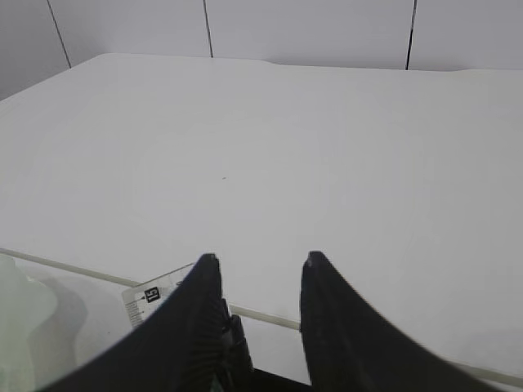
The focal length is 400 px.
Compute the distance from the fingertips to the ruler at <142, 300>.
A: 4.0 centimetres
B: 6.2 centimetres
B: 6.2 centimetres
